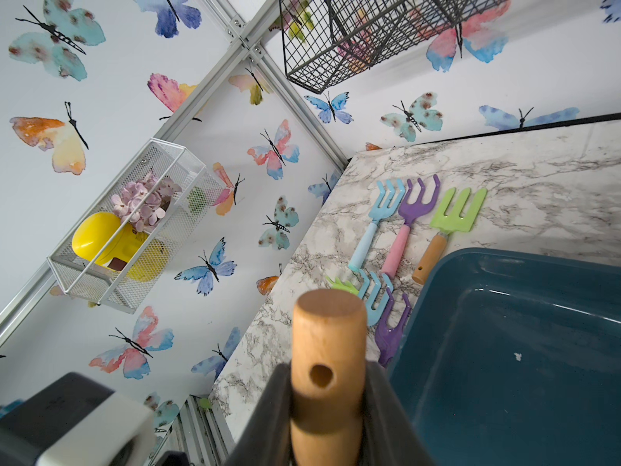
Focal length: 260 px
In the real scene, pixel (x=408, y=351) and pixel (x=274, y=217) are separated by 506 millimeters, point to point.
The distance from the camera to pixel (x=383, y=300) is 440 millimeters.
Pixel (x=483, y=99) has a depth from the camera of 455 millimeters.
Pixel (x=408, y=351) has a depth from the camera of 312 millimeters.
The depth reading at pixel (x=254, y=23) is 579 millimeters.
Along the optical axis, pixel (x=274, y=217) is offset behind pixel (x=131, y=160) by 248 millimeters.
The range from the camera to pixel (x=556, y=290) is 275 millimeters.
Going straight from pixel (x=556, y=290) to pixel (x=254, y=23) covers 699 millimeters.
